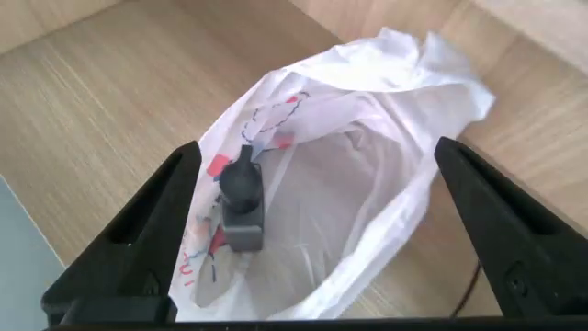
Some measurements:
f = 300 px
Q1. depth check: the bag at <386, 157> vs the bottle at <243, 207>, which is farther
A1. bag

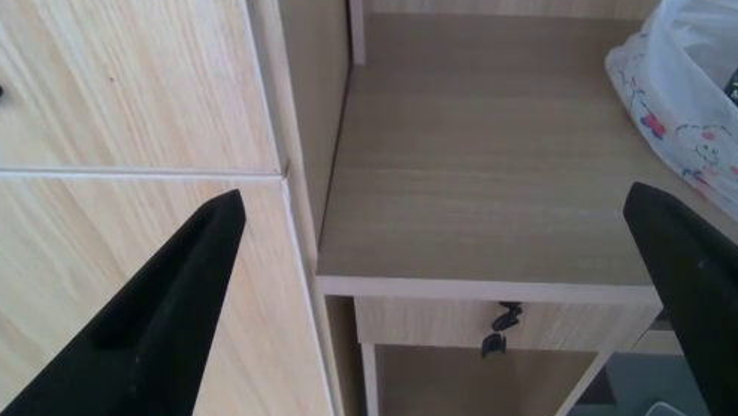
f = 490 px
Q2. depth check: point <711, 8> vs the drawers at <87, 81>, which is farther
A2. point <711, 8>

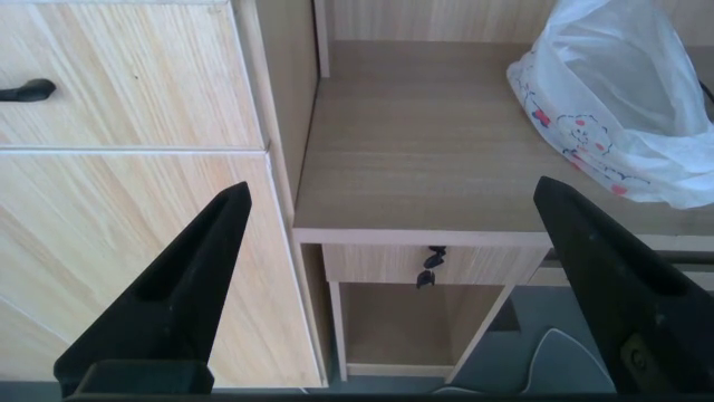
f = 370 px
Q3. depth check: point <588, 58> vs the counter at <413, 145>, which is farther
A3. point <588, 58>

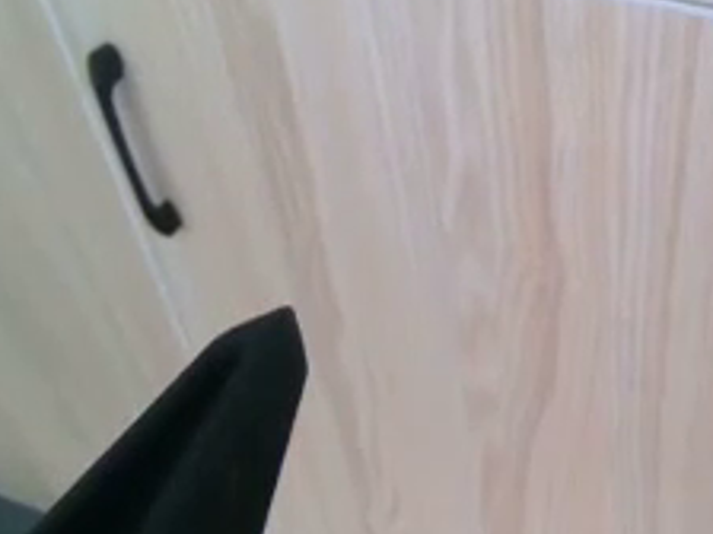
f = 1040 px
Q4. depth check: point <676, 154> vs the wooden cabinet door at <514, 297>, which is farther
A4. wooden cabinet door at <514, 297>

